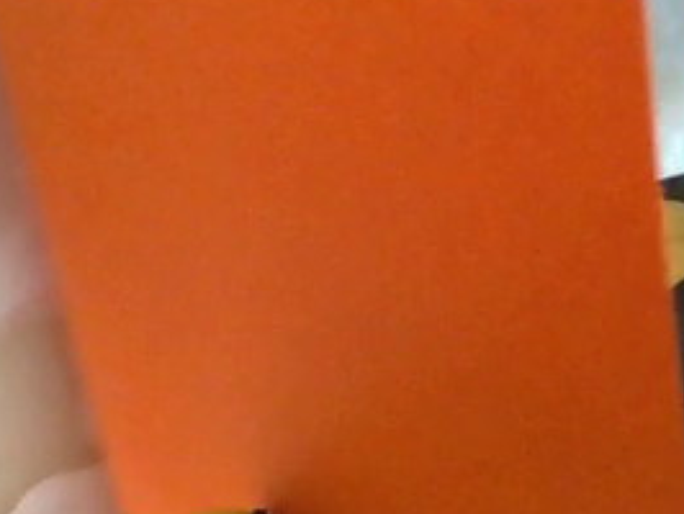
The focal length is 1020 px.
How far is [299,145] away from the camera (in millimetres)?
82

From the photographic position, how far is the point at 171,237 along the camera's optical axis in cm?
10.2

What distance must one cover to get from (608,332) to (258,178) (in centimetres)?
3.5

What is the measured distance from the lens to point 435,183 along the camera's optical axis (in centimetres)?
7.2

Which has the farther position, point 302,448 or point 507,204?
point 302,448

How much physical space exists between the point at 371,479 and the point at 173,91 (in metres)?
0.039

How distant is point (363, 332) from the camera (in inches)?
3.28

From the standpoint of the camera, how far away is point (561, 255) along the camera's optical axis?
0.217 ft

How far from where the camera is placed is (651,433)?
6.6cm

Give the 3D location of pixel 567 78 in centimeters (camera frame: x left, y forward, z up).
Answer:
(-1.4, 6.2, 1.1)

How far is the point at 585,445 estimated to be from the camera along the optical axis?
0.070 meters

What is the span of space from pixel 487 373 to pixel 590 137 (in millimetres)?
21

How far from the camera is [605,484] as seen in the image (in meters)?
0.070

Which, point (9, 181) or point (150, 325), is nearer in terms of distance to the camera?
point (150, 325)

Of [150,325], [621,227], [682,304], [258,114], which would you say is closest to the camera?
[621,227]

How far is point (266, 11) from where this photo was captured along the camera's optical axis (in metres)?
0.080

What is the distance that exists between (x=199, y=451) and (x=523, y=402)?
0.158ft

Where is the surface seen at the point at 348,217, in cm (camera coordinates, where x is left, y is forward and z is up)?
(-0.1, 8.0, 0.3)

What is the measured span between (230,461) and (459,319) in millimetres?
40

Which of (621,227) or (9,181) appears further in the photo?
(9,181)

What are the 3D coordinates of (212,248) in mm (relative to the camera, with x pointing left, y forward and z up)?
(12, 97, 1)

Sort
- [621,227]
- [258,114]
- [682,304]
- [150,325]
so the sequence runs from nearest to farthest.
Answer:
[621,227], [258,114], [150,325], [682,304]

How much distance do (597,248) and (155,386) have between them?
0.065m
